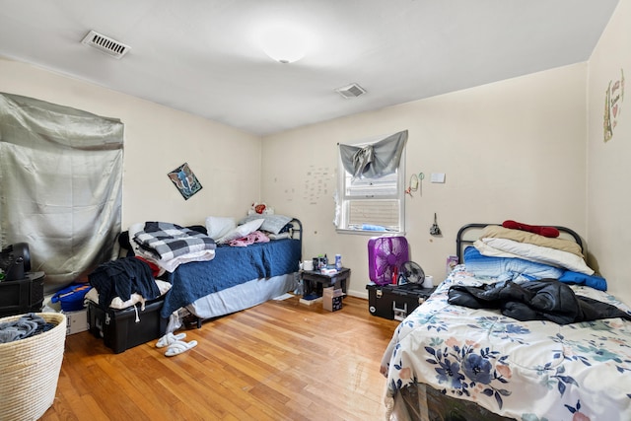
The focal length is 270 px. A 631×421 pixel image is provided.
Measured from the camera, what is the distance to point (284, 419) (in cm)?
143

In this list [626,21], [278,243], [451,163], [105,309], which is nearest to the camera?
[626,21]

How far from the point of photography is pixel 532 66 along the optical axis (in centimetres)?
230

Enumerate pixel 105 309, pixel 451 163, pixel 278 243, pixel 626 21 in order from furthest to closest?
pixel 278 243 > pixel 451 163 > pixel 105 309 > pixel 626 21

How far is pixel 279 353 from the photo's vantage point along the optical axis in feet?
6.90

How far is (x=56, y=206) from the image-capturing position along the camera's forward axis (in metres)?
2.42

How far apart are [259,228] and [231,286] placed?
1140 mm

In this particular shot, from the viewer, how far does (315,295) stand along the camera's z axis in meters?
3.44

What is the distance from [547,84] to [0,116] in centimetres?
463

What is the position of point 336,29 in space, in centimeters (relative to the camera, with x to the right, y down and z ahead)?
(15, -125, 184)

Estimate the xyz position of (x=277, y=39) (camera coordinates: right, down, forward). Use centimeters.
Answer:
(-27, -120, 188)

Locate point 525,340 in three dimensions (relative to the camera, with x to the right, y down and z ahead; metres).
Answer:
(0.83, 0.51, 1.05)

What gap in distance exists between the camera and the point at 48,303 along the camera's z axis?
2395 millimetres

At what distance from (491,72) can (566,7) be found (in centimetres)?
77

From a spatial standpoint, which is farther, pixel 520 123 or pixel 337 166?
pixel 337 166

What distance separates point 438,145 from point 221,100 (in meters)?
2.48

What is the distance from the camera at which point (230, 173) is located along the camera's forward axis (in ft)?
13.2

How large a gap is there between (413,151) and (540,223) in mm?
1372

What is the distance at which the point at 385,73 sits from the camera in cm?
245

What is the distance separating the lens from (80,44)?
203 cm

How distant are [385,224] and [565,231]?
64.5 inches

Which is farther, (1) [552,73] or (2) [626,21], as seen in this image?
(1) [552,73]

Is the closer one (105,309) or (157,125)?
(105,309)
